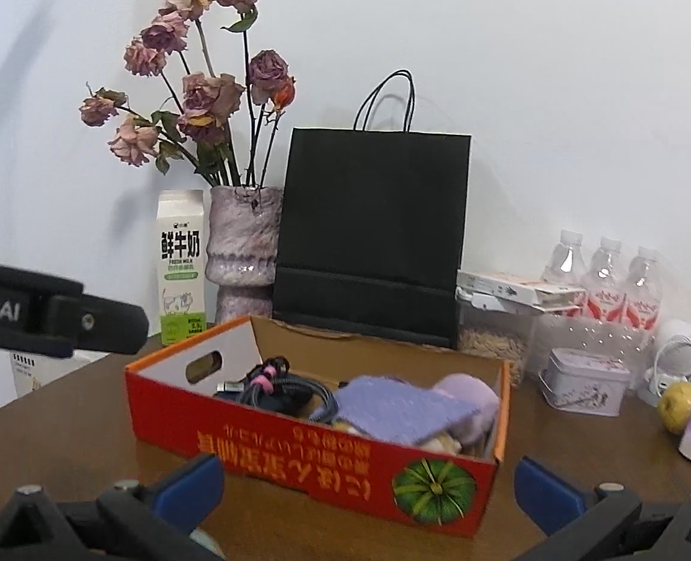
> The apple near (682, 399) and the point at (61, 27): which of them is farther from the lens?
the point at (61, 27)
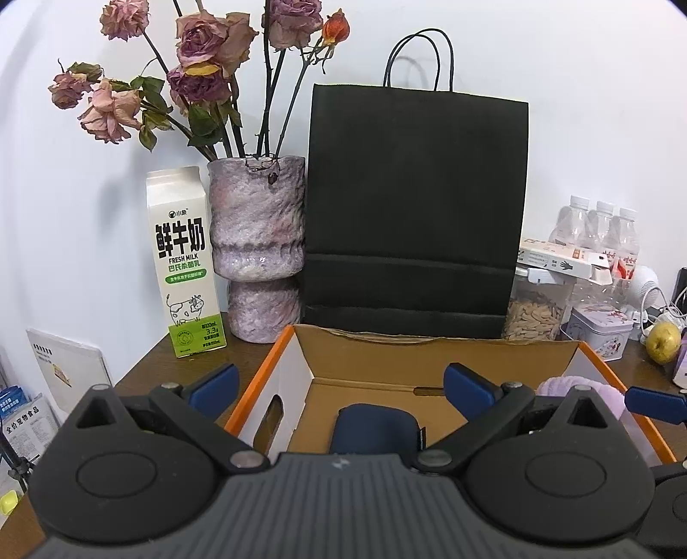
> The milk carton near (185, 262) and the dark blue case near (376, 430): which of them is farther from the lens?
the milk carton
